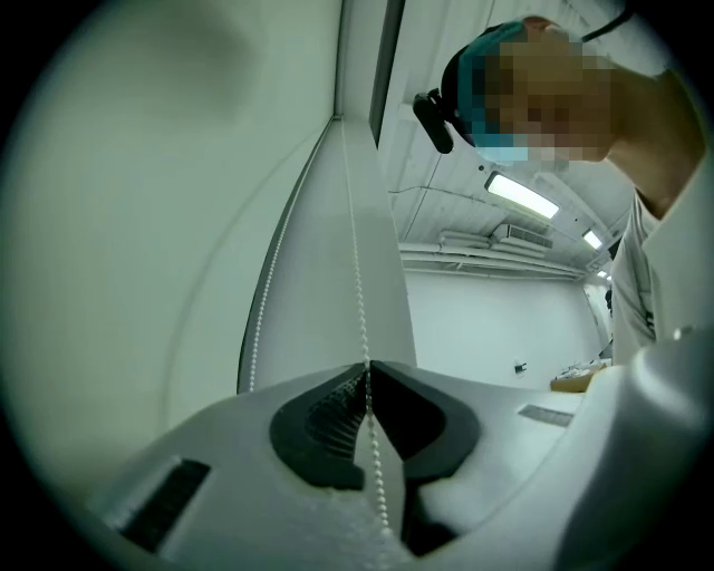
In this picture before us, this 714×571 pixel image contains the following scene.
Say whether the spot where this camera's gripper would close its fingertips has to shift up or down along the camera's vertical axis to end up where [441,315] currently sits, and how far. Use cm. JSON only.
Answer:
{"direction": "down", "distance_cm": 30.4}

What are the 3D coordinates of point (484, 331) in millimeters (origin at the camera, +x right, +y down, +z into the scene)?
(1570, 593, 1802)

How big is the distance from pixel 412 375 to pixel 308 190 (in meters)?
0.396

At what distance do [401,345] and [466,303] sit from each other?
2.200m

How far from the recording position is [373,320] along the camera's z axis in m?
0.223

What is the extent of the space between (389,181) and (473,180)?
834 mm

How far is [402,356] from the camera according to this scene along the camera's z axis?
0.669ft

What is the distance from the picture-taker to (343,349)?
0.663ft

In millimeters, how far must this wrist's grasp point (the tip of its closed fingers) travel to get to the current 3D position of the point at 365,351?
97

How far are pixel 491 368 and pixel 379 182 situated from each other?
7.614 ft

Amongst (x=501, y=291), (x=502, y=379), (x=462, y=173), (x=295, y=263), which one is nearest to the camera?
(x=295, y=263)

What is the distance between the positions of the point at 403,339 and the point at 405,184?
1588 mm

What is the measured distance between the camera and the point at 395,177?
4.373ft

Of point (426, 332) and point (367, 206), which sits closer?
point (367, 206)

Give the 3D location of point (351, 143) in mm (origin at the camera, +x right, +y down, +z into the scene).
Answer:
(-30, -519, 508)

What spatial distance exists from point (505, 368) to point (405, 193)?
2.389 meters

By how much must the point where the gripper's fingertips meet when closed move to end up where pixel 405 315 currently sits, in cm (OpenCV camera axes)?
(5.6, -1.1, 12.1)

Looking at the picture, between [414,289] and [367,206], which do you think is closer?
[367,206]

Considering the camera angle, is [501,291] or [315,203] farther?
[501,291]

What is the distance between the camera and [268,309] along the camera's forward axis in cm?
21.4

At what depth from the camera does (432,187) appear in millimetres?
1408

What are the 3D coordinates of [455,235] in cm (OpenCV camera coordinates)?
(116.4, -60.0, 185.0)

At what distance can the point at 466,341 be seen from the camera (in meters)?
1.740

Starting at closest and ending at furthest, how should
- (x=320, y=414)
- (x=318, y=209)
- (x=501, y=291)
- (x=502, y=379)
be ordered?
(x=320, y=414)
(x=318, y=209)
(x=502, y=379)
(x=501, y=291)

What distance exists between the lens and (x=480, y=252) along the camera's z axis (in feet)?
5.864

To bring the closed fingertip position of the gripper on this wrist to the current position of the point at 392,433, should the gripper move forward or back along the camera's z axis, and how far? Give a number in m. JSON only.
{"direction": "back", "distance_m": 0.031}

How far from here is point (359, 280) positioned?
0.813ft
